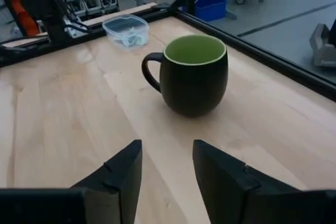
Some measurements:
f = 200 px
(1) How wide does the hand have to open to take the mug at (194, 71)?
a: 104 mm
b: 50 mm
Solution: a
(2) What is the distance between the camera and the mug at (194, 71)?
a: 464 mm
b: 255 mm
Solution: b
